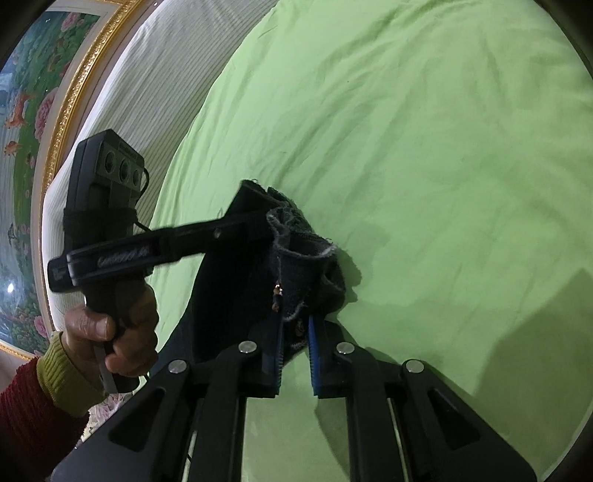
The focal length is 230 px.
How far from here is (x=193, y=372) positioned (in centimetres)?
6.9

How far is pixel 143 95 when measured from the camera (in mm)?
352

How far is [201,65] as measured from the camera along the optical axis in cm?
38.1

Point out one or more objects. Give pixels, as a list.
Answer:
- dark pants (289, 252)
- green sheet (426, 148)

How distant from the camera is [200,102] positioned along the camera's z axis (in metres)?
0.435

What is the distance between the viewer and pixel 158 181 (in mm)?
494

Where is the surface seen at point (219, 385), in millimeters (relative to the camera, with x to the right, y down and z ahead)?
(-24, 45, 60)

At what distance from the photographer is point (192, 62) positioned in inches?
14.49

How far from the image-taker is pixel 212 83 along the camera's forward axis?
1.377 ft

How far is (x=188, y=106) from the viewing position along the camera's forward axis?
0.428 metres

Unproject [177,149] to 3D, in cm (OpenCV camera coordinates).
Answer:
(-27.4, -22.3, 44.8)

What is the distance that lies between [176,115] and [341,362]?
0.580 m
